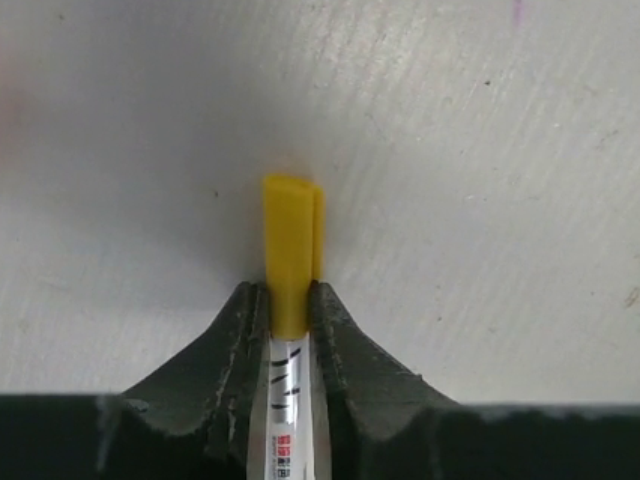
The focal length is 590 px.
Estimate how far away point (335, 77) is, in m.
0.13
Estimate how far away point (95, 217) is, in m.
0.14
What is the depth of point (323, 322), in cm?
11.2
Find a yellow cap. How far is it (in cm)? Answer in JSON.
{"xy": [292, 199], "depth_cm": 13.3}
